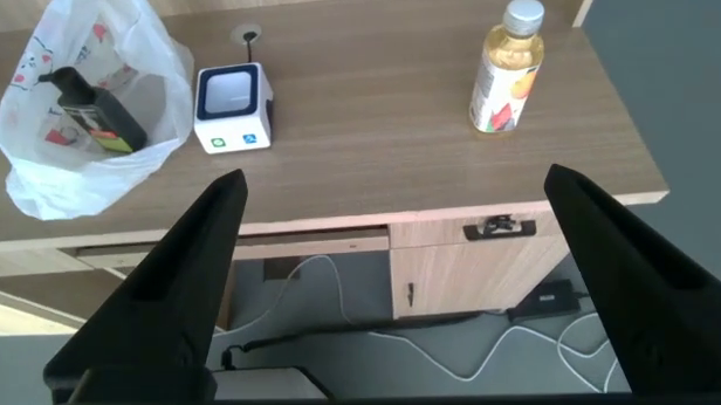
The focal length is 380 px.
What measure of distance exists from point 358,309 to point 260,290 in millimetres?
309

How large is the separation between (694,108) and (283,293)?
5.442ft

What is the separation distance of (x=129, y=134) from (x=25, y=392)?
1.047 metres

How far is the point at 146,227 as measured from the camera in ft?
1.648

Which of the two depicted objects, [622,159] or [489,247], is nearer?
[622,159]

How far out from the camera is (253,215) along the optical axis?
0.499 metres

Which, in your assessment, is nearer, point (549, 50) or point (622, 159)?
point (622, 159)

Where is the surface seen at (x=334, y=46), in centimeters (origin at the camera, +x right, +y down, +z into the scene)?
(-4.6, -27.0, 66.2)

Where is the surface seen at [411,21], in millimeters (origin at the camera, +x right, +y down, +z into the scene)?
(90, -322, 681)

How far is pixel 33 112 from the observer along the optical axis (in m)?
0.472

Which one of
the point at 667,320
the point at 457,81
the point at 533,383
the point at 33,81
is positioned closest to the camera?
the point at 667,320

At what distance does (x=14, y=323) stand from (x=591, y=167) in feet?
4.575

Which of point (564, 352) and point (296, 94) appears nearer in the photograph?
point (296, 94)

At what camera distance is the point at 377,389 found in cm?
103.6

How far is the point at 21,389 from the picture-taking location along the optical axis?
1100mm

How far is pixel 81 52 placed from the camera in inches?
20.95

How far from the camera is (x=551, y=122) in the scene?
53.9cm

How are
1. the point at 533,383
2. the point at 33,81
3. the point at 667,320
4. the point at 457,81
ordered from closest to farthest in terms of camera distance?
the point at 667,320, the point at 33,81, the point at 457,81, the point at 533,383

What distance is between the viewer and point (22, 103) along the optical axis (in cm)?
45.4

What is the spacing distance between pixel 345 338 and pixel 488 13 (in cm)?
88.1

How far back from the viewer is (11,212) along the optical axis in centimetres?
53.3

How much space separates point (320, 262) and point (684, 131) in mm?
1408

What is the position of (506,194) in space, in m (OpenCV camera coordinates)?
(0.183, -0.010, 0.484)
